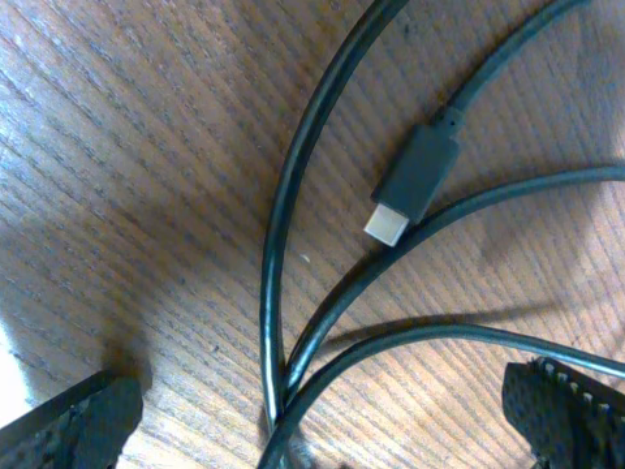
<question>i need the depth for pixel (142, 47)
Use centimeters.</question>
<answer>7 cm, roughly.</answer>
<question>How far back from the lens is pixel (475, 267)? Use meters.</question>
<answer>The camera is 0.12 m from pixel (475, 267).</answer>
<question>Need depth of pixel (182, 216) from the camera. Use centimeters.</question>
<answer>Somewhere near 8 cm.</answer>
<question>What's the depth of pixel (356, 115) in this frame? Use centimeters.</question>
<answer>Looks like 9 cm.</answer>
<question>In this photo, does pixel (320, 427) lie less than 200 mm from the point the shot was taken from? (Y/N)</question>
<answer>Y.</answer>
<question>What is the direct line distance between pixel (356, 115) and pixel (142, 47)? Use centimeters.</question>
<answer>Best guess: 4 cm.</answer>
